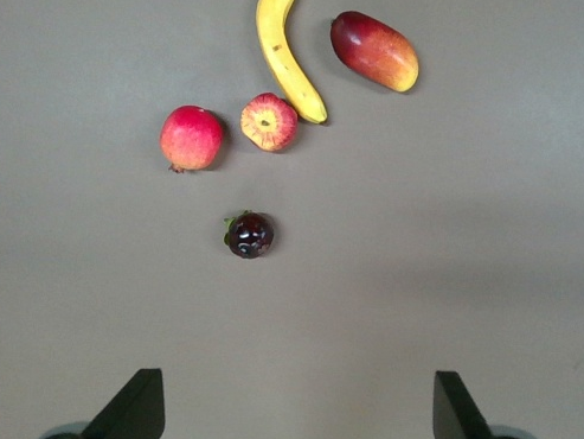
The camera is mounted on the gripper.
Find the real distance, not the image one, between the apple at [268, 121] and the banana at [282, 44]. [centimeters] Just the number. 9.8
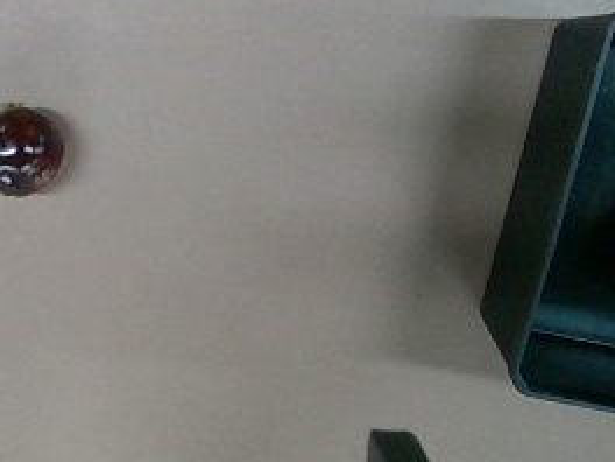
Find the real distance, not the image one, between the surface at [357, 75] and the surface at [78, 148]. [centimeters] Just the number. 20.2
